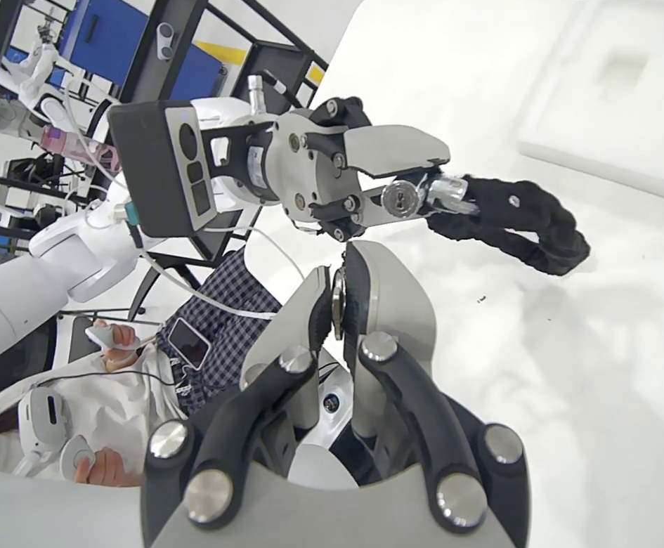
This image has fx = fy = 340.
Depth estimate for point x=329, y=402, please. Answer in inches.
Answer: 33.8
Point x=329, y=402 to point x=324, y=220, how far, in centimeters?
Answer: 73.3
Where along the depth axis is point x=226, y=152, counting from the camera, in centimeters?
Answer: 25.5
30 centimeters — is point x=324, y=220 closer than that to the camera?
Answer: Yep
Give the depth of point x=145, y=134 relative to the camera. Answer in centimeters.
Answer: 16.4
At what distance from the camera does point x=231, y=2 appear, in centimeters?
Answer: 205.9
